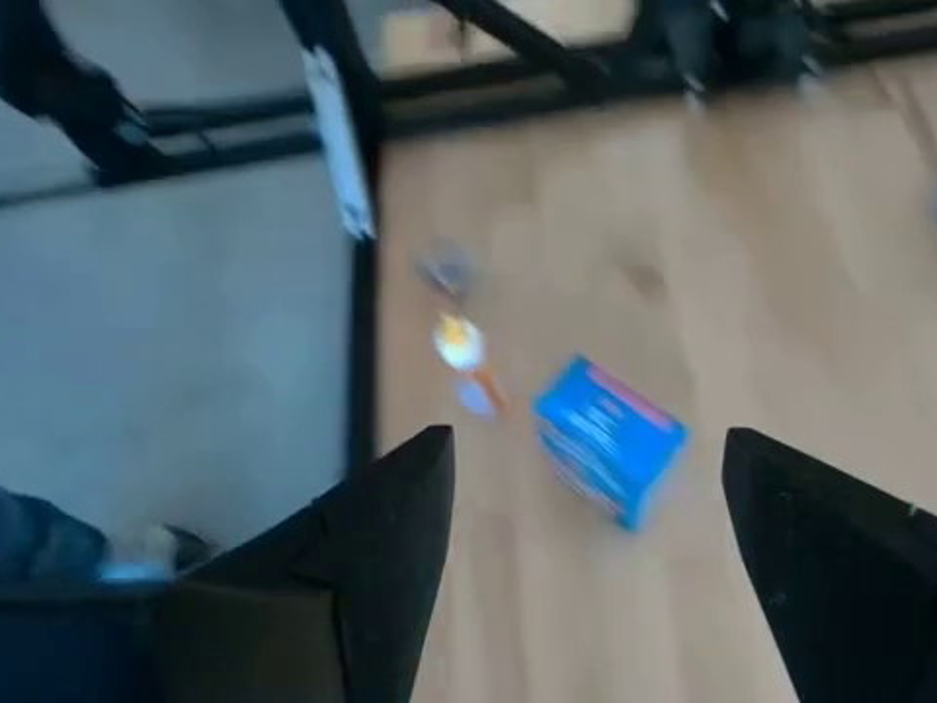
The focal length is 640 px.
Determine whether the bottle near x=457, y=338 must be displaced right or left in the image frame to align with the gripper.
right
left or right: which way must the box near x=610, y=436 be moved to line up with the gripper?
left
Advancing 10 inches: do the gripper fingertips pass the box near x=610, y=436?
yes
